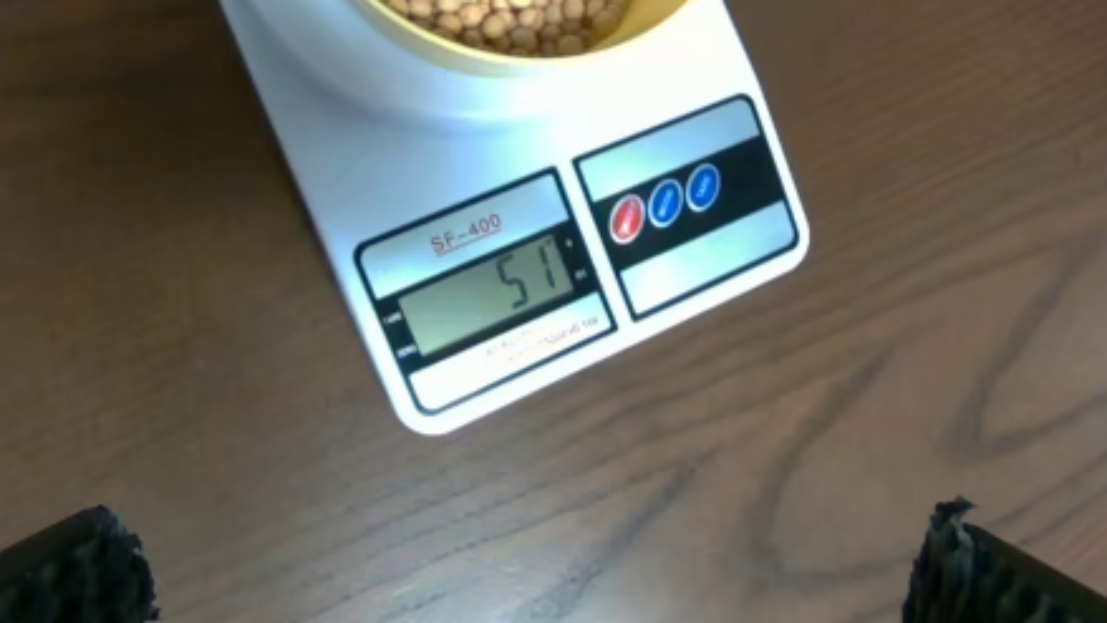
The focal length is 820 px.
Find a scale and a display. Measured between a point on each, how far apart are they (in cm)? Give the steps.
Scale: pixel (553, 208), depth ≈ 25.4 cm
Display: pixel (508, 283), depth ≈ 25.0 cm
Difference across the image ≈ 2.7 cm
Depth difference = 25.4 - 25.0 = 0.4 cm
Straight-line distance = sqrt(difference across the image^2 + depth difference^2) = sqrt(2.7^2 + 0.4^2) = 2.7 cm
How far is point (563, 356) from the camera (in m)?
0.26
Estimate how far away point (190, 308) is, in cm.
24.6
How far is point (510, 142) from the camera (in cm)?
25.0
